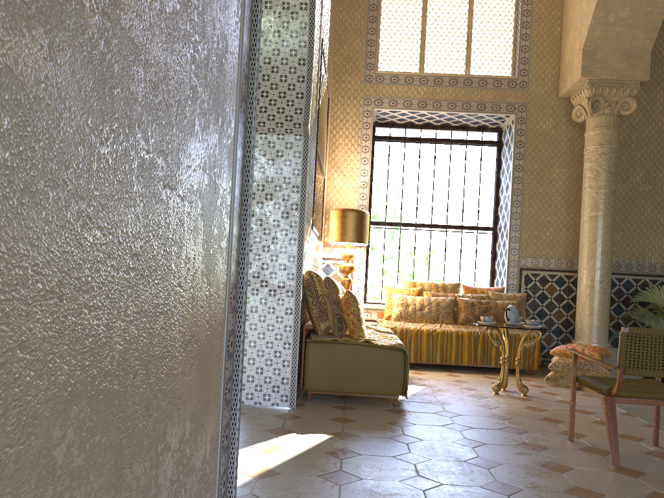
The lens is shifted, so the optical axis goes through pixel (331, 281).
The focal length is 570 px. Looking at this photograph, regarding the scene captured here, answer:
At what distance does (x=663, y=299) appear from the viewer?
10.2m

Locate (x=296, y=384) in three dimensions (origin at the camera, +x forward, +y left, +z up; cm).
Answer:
(649, 41, -117)

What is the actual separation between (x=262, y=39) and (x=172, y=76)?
203 inches

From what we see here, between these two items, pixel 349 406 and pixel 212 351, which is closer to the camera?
pixel 212 351

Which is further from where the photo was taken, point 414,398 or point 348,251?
point 348,251

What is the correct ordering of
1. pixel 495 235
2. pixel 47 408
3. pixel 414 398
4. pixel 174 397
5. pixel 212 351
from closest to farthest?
pixel 47 408, pixel 174 397, pixel 212 351, pixel 414 398, pixel 495 235

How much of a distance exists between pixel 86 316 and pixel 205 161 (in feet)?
3.59

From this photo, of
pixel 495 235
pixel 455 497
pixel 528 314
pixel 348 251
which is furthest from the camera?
pixel 495 235

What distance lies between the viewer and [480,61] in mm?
11732

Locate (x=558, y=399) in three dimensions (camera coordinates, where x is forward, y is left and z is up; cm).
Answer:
(796, -314, -164)

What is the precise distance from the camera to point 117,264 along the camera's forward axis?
4.80 feet

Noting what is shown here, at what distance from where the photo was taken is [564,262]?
1135 cm

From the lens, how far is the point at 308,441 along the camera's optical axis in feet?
17.2

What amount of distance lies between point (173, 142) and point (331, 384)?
5.32 meters

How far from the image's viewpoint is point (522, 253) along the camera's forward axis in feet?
37.3

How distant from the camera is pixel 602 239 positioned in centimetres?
1041

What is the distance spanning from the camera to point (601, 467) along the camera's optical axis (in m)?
4.91

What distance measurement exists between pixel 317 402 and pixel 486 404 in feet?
7.21

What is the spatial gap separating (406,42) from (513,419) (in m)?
8.32

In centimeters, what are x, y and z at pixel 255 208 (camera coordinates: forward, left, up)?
(654, 87, 83)

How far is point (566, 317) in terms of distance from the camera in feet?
37.2

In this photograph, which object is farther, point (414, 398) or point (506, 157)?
point (506, 157)

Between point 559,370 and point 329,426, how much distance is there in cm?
494
